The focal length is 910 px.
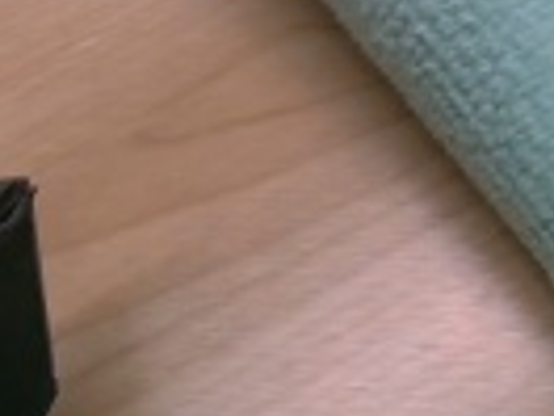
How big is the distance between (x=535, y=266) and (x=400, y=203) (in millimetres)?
18

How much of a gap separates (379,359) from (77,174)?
46 mm

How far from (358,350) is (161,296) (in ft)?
0.08

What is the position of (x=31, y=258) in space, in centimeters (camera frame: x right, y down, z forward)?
(-2.3, 0.5, 9.0)

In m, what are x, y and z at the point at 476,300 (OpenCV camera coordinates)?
(0.024, 0.011, 0.105)

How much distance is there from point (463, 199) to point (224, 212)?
30 mm

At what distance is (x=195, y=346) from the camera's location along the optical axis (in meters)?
0.11

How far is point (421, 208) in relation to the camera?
0.11 metres

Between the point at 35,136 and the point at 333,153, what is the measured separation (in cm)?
3.9

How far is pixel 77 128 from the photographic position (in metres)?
0.12

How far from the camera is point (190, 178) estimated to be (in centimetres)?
11.8

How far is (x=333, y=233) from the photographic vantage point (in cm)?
11.2

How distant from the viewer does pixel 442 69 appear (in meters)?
0.10

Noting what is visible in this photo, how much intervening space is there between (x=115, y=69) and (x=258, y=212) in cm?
3.0

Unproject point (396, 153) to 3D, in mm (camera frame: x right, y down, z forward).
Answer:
(15, -7, 116)

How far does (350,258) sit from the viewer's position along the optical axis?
0.11 m

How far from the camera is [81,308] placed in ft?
0.37

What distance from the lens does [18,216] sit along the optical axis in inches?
3.49
